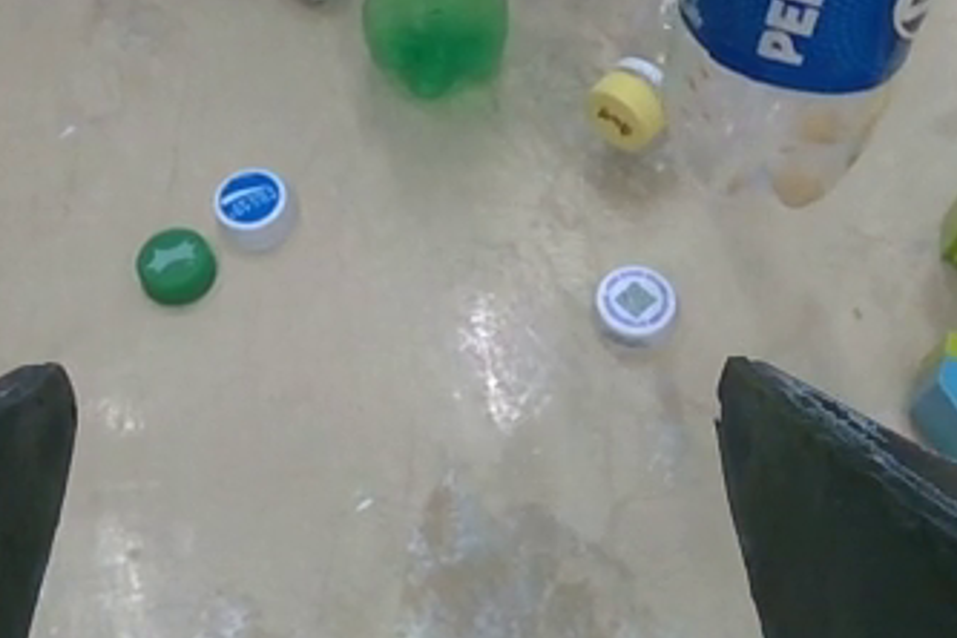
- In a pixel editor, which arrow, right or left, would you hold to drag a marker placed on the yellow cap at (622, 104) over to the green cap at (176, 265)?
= left
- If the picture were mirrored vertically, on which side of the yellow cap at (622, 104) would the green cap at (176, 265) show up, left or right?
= left
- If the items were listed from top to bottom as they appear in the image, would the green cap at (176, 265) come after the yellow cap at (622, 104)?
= yes
